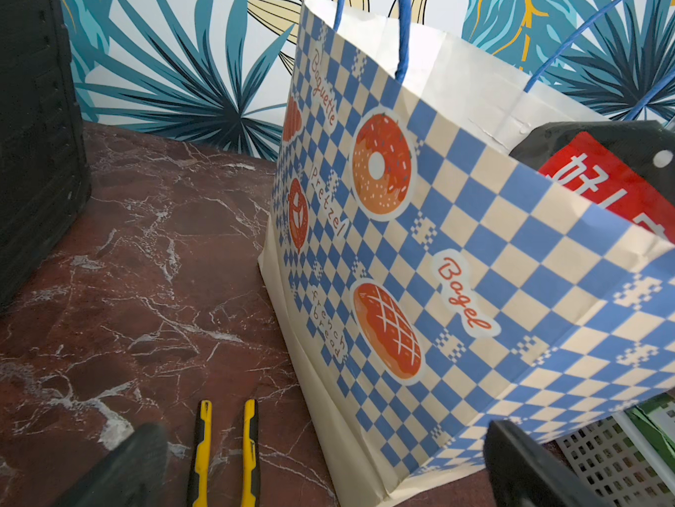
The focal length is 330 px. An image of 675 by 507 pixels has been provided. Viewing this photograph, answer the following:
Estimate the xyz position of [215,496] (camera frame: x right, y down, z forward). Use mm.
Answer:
(-92, 170, 252)

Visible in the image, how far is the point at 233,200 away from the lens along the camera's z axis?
500 millimetres

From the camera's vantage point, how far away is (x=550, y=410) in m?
0.160

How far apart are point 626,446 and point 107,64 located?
30.48 inches

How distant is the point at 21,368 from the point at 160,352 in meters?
0.102

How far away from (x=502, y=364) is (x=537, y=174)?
6.8 cm

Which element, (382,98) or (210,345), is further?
(210,345)

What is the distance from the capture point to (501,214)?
115 mm

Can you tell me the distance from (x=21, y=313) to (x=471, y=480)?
1.440 ft

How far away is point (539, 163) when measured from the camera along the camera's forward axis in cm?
24.7

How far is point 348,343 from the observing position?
0.713 feet

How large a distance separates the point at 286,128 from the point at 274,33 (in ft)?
1.134

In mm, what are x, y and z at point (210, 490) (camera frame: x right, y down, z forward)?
(-97, 167, 253)

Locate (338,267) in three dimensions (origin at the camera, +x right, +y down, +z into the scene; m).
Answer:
(0.000, 0.008, 0.212)

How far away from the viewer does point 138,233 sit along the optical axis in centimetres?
40.0

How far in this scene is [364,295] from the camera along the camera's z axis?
192 mm

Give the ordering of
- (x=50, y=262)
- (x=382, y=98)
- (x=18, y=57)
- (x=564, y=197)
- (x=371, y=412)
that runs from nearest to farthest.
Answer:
(x=564, y=197) → (x=382, y=98) → (x=371, y=412) → (x=18, y=57) → (x=50, y=262)

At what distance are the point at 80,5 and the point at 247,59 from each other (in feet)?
0.783

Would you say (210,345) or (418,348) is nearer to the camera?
(418,348)

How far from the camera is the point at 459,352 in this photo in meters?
0.144

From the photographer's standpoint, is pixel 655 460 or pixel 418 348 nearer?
pixel 418 348

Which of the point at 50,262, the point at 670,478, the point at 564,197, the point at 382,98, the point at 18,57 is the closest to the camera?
the point at 564,197

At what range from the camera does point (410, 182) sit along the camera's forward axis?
14.6cm
